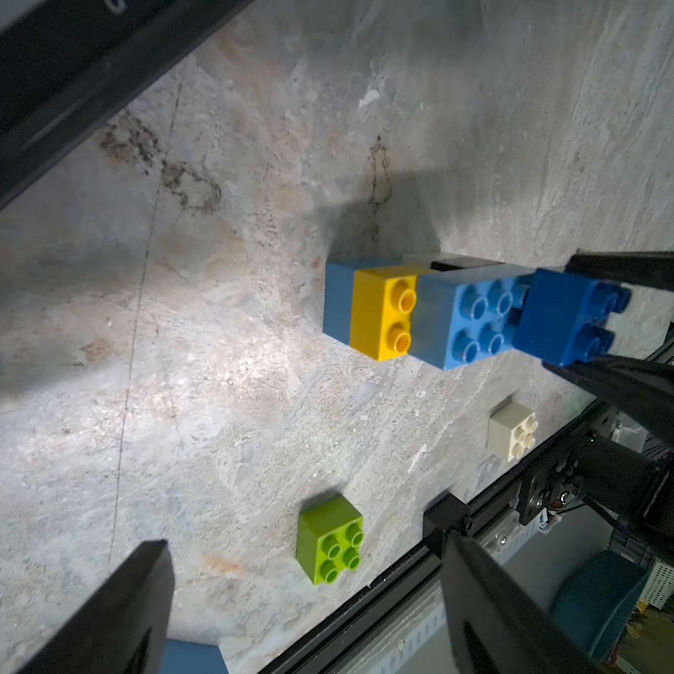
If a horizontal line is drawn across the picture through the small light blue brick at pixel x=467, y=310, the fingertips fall below it.
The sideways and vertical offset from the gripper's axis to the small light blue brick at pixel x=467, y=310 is 0.059 metres right and 0.036 metres up.
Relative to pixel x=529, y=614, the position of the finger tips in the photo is higher.
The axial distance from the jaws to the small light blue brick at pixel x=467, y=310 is 0.066 metres.
